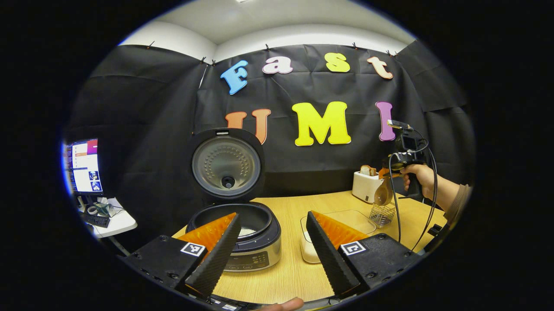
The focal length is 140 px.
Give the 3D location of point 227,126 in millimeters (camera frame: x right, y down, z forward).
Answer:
(-331, -235, 868)

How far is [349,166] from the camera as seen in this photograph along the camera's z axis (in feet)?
2.377

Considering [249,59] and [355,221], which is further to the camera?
[249,59]

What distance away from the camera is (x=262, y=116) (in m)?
0.830

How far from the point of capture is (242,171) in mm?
366

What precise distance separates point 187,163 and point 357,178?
0.759 m

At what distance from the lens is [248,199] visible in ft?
1.231

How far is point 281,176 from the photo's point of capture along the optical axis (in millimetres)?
806

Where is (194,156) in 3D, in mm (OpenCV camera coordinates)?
(-205, -1, 301)

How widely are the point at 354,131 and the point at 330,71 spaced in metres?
0.489

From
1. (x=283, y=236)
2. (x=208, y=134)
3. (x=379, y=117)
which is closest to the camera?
(x=208, y=134)

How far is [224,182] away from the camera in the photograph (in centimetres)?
34.8

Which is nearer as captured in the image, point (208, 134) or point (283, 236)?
point (208, 134)

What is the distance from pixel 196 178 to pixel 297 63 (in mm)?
990

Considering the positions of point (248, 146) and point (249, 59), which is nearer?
point (248, 146)

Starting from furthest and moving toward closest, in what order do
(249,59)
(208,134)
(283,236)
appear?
(249,59) > (283,236) > (208,134)

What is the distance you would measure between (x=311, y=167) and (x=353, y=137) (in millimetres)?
322

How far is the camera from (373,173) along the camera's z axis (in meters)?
0.555

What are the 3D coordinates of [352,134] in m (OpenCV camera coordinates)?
(0.441, -0.147, 0.700)

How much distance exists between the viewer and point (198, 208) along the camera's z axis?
819mm

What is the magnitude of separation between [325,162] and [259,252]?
67.3cm

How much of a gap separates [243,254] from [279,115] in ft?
2.618

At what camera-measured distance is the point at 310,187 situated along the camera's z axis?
0.793 metres
